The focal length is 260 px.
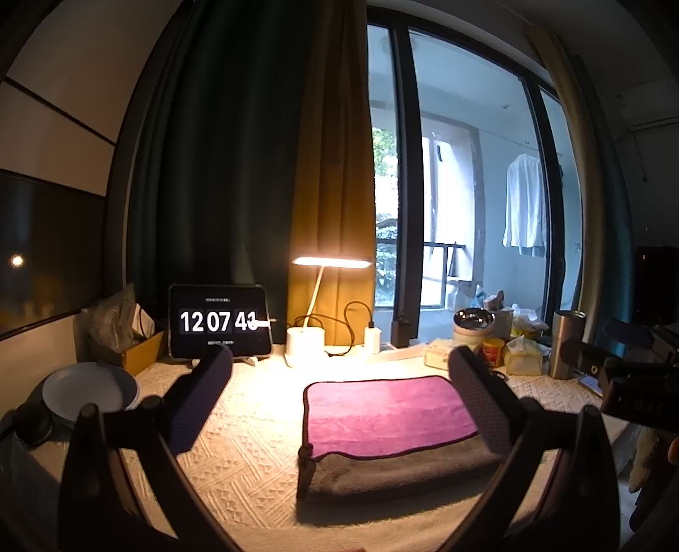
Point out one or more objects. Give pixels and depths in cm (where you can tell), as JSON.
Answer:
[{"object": "lit desk lamp", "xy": [306, 339], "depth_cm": 60.9}, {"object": "plate", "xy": [86, 390]}, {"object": "tablet clock", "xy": [218, 321], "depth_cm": 56.3}, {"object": "folded towel", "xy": [388, 414], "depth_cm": 38.1}]

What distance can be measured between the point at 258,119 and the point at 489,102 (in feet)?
8.275

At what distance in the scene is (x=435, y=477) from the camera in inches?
8.27

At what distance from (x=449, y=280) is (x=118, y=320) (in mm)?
2610

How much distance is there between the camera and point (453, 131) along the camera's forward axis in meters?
2.166

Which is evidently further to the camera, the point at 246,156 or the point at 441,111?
the point at 441,111

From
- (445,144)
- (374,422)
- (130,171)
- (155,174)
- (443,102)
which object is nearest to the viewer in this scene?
(374,422)

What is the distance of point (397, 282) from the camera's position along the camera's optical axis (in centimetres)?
85.8

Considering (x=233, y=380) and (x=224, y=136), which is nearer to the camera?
(x=233, y=380)

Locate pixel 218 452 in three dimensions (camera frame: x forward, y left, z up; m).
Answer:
(0.257, 0.156, -0.234)

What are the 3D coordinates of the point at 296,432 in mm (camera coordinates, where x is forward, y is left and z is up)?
(331, 59, -234)

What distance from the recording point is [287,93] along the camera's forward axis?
23.51 inches

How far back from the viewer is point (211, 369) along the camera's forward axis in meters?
0.086

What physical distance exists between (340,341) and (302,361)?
15.1 centimetres

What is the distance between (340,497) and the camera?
19.5 cm

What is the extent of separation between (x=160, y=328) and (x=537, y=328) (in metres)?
1.024

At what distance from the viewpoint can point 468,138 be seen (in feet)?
7.074

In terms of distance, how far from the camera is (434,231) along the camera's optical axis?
2.728m
